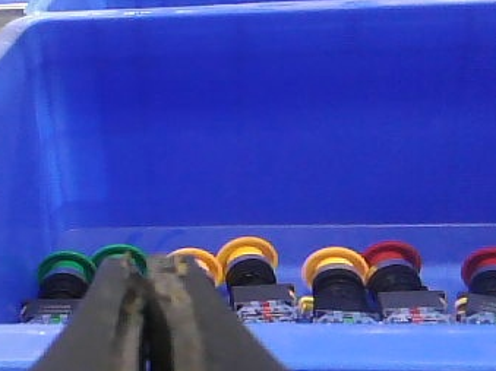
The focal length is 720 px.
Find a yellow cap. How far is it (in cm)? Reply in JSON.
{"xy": [329, 254], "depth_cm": 42.7}
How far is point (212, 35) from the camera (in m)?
0.46
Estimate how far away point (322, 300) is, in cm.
39.3
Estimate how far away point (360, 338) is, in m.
0.17
